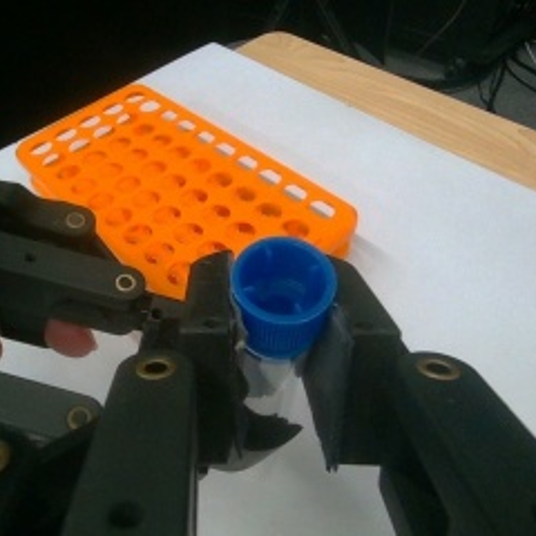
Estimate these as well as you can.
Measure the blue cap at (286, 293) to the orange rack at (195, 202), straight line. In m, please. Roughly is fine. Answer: 0.24 metres
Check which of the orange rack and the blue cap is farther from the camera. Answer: The orange rack
